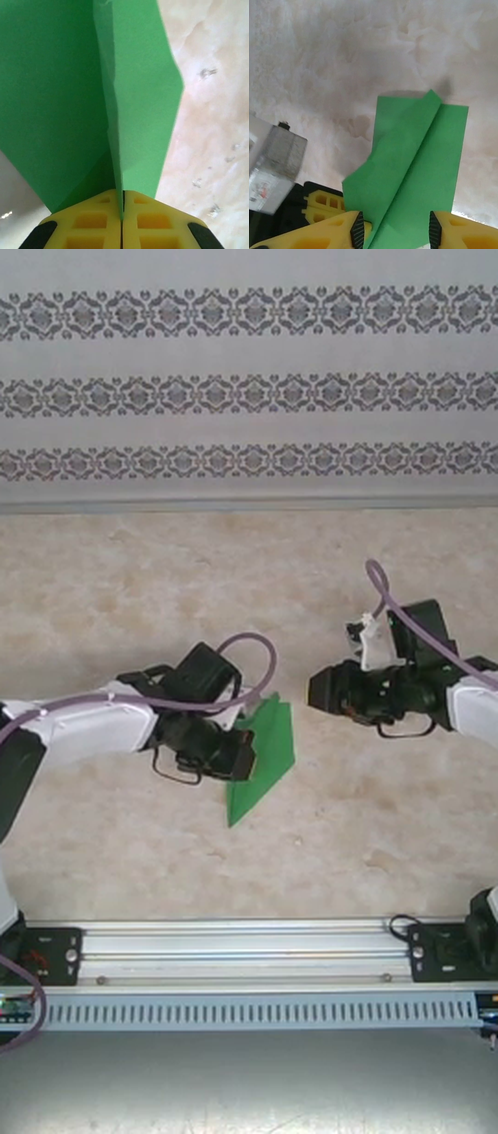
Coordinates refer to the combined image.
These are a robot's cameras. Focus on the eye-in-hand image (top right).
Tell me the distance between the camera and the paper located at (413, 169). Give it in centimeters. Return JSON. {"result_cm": 19.6}
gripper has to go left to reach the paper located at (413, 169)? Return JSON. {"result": false}
